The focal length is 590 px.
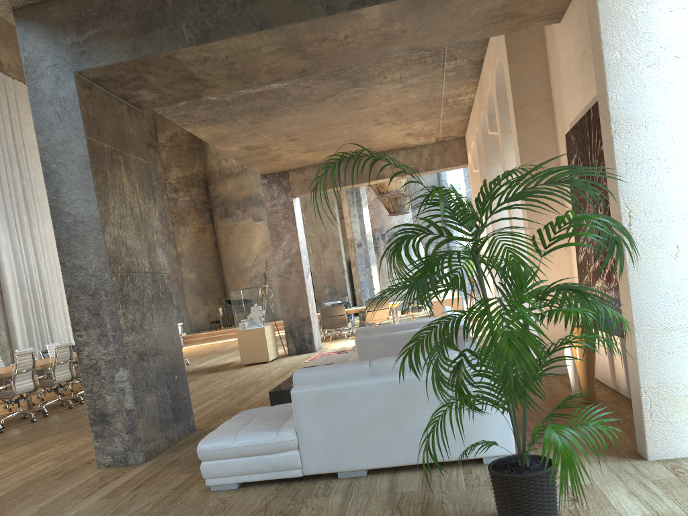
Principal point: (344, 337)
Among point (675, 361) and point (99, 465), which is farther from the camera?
point (99, 465)

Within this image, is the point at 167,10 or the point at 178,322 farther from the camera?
the point at 178,322

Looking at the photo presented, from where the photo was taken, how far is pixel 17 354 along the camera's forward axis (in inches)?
328

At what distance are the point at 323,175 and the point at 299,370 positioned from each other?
1.61 metres

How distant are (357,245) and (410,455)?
1508 centimetres

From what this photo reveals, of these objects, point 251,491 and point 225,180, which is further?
point 225,180

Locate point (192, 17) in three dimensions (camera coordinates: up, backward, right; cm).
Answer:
(250, -460, -118)

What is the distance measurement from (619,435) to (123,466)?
3884mm

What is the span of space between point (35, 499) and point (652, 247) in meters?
4.49

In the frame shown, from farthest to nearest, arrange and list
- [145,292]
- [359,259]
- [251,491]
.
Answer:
[359,259], [145,292], [251,491]

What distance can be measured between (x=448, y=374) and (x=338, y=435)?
80cm

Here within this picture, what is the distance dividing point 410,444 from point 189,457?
2.16 meters

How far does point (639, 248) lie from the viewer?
321 centimetres

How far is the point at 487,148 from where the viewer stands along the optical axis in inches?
354

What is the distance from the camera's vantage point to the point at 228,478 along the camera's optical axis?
392 centimetres

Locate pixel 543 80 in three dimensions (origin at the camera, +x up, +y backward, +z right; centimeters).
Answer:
(258, -590, 199)

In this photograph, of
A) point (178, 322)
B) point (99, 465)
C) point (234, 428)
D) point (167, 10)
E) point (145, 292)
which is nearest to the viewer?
point (234, 428)

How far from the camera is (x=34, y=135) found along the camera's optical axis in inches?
697

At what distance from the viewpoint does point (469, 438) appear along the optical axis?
12.0ft

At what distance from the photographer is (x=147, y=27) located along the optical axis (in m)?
4.66

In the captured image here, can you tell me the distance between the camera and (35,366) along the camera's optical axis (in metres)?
9.04

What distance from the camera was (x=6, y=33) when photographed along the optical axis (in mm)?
17300

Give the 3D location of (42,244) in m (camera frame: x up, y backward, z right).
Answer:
(2.75, -17.35, -8.85)
